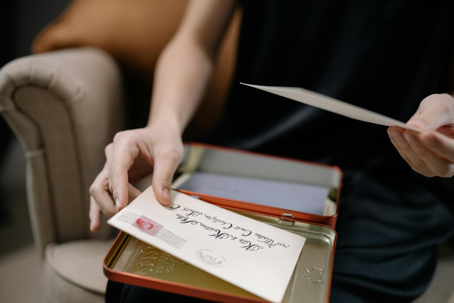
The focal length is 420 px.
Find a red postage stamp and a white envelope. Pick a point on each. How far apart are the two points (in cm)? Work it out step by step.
Red postage stamp: pixel (147, 225), depth ≈ 41.1 cm
White envelope: pixel (333, 105), depth ≈ 37.8 cm
Gap in the image plane ≈ 20.9 cm
Depth gap = 41.1 − 37.8 = 3.3 cm
Total distance = √(gap in the image plane² + depth gap²) = √(20.9² + 3.3²) = 21.2 cm
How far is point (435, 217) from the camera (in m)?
0.575
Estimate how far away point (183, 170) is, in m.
0.594
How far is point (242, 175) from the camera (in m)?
0.601
